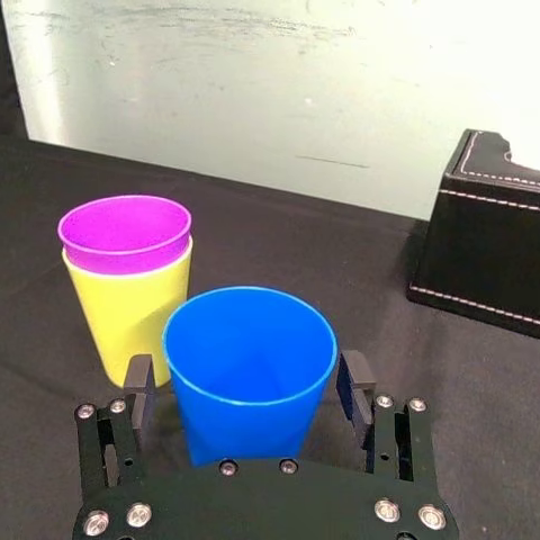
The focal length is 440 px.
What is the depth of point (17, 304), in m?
0.315
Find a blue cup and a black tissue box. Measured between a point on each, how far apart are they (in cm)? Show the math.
Blue cup: at (252, 353), depth ≈ 20.2 cm
Black tissue box: at (497, 255), depth ≈ 27.1 cm
Difference across the image ≈ 16.4 cm
Depth difference = 27.1 - 20.2 = 6.9 cm
Straight-line distance = √(difference across the image² + depth difference²) = √(16.4² + 6.9²) = 17.8 cm
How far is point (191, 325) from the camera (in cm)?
18.2
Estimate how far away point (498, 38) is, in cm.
53.1
